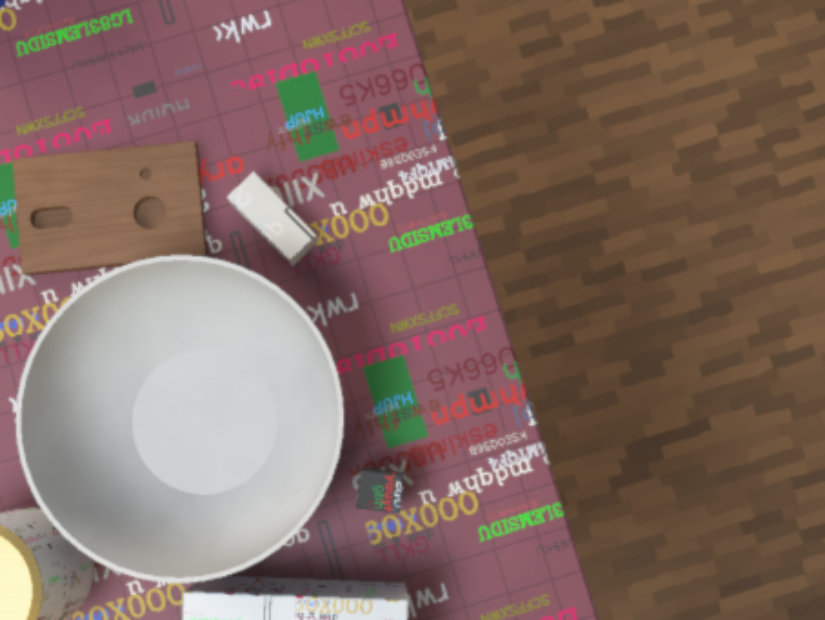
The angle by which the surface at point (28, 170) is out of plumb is 90°.
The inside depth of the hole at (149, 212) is 0.8 cm.
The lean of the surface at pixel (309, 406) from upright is 37°.
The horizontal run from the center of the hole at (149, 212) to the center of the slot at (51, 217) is 6.0 cm.
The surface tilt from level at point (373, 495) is 0°.
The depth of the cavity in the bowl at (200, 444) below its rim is 8.5 cm.
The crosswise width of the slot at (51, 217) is 1.3 cm.
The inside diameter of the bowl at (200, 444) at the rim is 16.9 cm.
